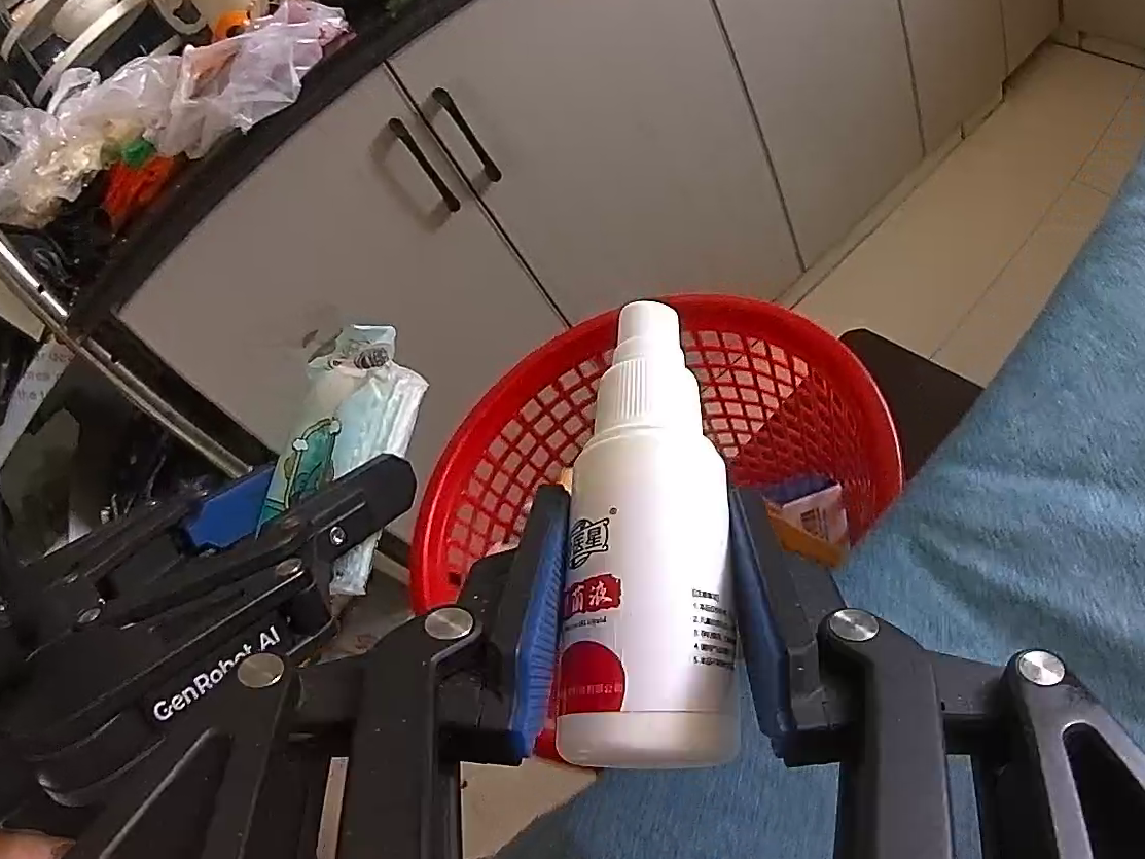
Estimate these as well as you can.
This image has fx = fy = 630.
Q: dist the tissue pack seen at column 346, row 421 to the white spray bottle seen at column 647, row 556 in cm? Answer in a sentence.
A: In the real scene, the tissue pack and the white spray bottle are separated by 12.1cm, point to point.
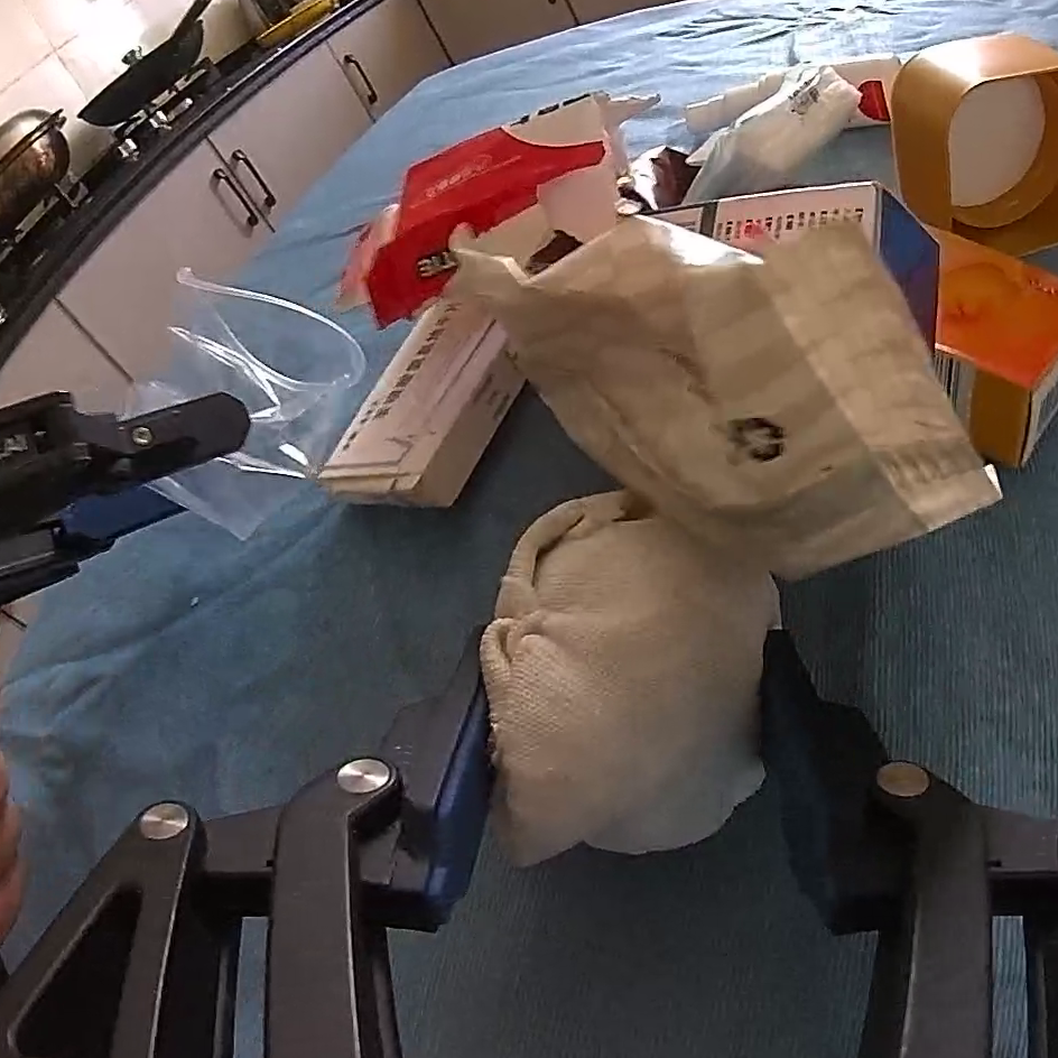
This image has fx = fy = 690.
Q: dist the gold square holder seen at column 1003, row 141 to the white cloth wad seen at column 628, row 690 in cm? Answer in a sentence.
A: In the real scene, the gold square holder and the white cloth wad are separated by 19.0cm, point to point.
